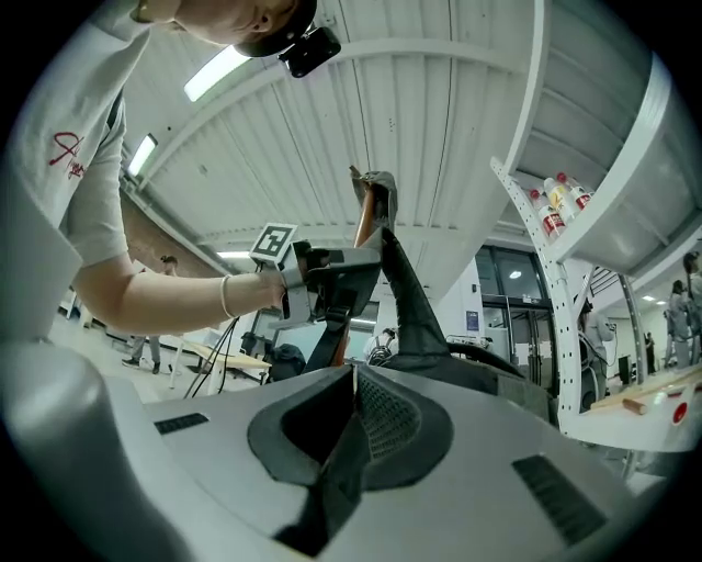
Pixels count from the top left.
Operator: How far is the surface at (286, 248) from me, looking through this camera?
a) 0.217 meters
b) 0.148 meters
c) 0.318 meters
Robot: a
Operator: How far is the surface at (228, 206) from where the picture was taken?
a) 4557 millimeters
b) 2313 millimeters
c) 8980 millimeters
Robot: b
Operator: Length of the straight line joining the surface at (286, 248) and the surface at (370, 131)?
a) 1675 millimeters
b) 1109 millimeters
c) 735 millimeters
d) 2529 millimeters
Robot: a
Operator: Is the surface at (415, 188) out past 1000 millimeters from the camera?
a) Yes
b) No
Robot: a
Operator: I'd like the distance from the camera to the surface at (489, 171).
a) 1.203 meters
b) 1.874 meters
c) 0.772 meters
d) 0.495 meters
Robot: a
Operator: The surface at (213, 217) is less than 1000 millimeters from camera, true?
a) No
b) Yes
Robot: a
